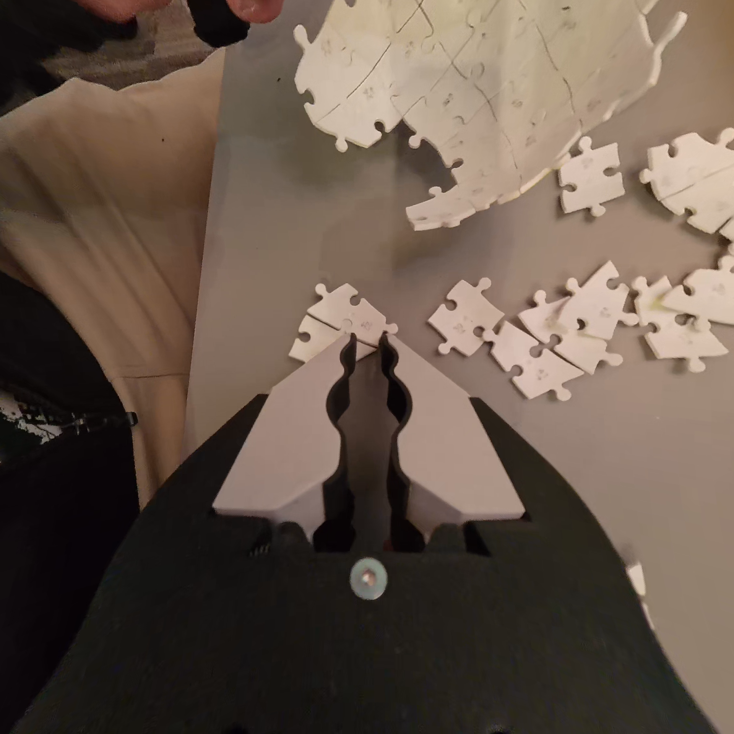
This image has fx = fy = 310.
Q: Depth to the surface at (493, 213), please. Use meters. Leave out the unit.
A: 0.156
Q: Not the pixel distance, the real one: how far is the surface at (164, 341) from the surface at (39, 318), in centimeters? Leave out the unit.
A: 6.1
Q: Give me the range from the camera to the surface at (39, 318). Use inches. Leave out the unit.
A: 6.6
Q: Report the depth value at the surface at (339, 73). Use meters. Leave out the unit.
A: 0.134
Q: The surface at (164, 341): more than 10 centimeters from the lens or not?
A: yes
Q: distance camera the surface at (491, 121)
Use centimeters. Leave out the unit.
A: 13.7
